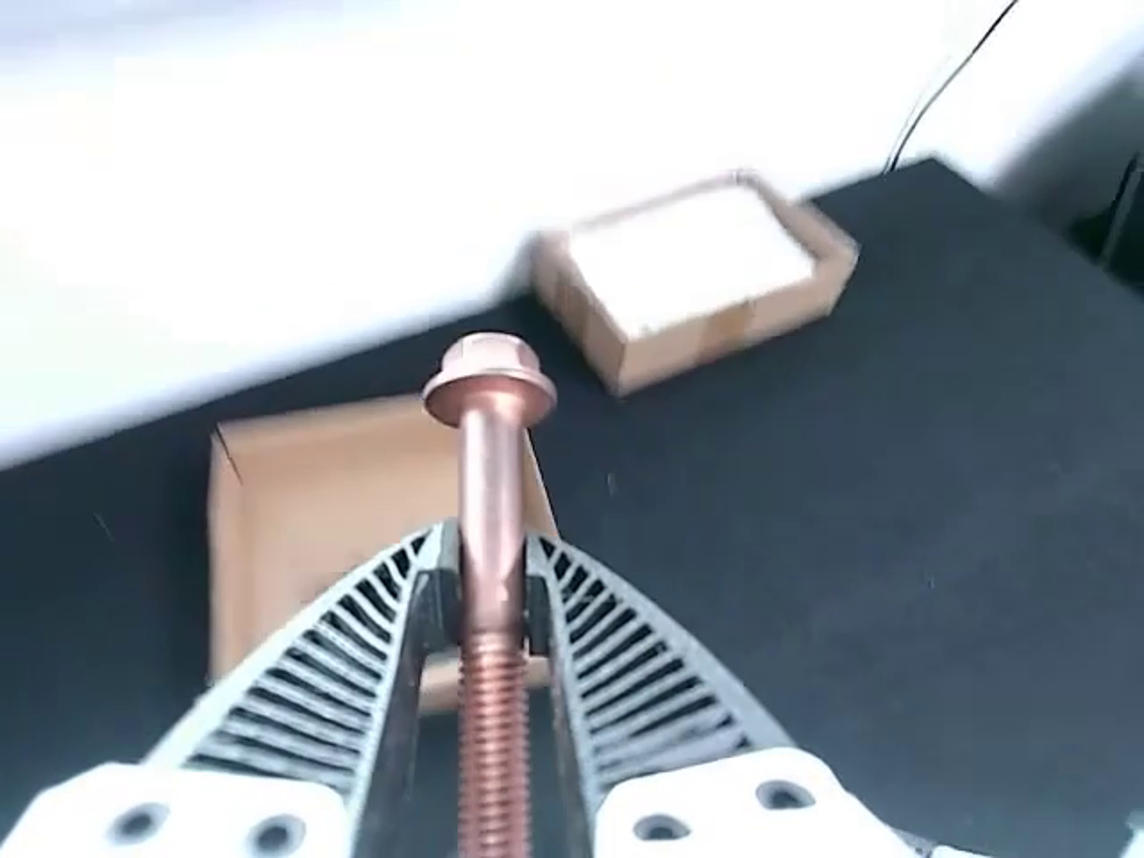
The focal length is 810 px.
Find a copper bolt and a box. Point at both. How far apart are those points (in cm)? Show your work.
Copper bolt: at (490, 388), depth ≈ 13.7 cm
Box: at (630, 358), depth ≈ 53.4 cm
Gap in the image plane ≈ 6.4 cm
Depth gap = 53.4 - 13.7 = 39.7 cm
Distance = sqrt(gap in the image plane^2 + depth gap^2) = sqrt(6.4^2 + 39.7^2) = 40.2 cm
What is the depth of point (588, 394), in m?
0.554
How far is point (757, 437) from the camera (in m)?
0.529
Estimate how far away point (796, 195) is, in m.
0.709
